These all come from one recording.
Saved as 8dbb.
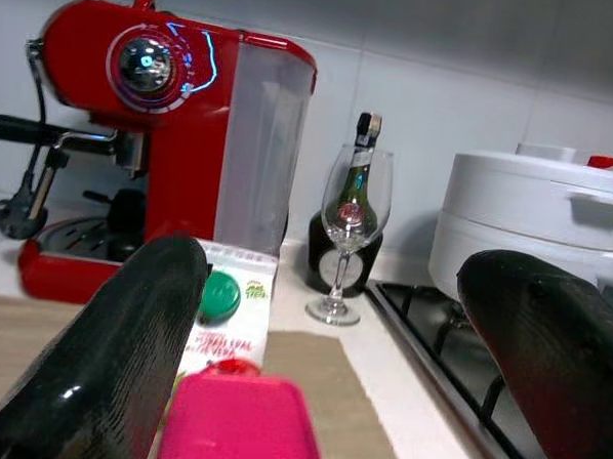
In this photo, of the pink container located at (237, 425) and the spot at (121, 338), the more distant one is the pink container located at (237, 425).
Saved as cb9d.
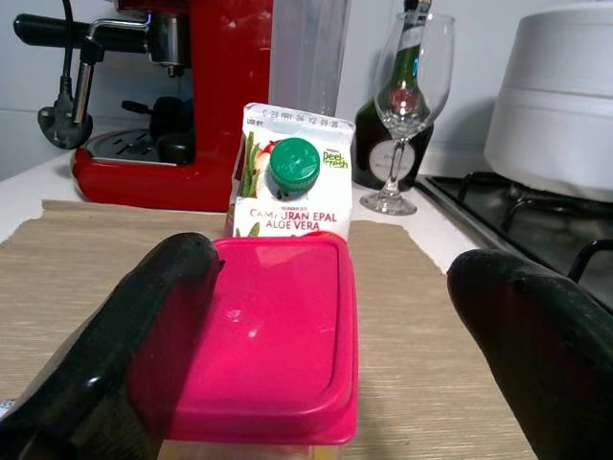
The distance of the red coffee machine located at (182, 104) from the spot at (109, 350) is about 50.5 cm.
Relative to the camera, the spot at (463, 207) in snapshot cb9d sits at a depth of 43.8 cm.
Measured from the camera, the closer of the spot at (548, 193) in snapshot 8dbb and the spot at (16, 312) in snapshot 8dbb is the spot at (16, 312) in snapshot 8dbb.
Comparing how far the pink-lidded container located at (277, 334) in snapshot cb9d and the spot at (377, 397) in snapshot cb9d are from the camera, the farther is the spot at (377, 397) in snapshot cb9d.
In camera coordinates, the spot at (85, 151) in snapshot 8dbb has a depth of 43.8 cm.
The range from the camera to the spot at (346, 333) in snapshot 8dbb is 45.3 cm.
